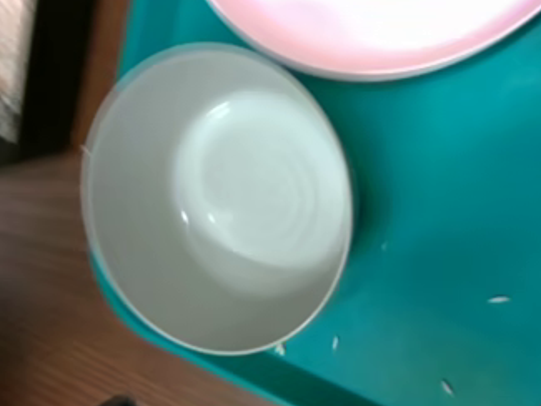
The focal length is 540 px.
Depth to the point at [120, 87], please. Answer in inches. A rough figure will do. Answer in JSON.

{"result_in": 9}

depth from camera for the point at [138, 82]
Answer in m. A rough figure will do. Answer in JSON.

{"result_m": 0.23}

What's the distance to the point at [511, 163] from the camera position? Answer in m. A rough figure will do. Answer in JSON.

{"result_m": 0.20}

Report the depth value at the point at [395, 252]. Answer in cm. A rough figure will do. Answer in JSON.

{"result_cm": 23}

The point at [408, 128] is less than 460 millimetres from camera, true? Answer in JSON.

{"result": true}

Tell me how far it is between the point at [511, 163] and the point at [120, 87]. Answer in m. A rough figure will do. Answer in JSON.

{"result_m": 0.16}

